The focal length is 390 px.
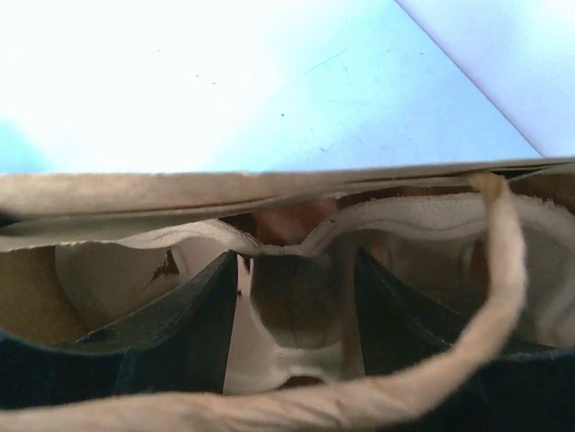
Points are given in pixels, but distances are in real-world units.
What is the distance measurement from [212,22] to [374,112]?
0.657 feet

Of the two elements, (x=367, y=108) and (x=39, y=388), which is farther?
(x=367, y=108)

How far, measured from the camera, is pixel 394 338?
0.281 ft

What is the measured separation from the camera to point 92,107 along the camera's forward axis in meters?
0.38

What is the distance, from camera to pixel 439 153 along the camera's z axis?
1.342ft

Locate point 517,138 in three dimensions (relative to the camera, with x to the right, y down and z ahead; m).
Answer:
(0.259, -0.087, 0.425)

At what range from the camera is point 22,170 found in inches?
13.90

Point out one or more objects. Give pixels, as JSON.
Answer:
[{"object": "pulp cup carrier", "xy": [310, 301]}]

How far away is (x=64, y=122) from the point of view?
1.212ft

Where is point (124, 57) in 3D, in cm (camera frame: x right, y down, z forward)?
(-16.5, -16.1, 39.5)

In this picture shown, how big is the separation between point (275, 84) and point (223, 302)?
0.33 metres

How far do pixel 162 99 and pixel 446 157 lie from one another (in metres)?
0.30

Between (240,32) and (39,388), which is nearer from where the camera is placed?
(39,388)

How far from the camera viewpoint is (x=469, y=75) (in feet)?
1.44

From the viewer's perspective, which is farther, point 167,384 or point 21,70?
point 21,70

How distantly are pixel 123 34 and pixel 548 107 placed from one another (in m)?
0.44

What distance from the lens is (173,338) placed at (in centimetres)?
7.4

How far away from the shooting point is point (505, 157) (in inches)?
16.42
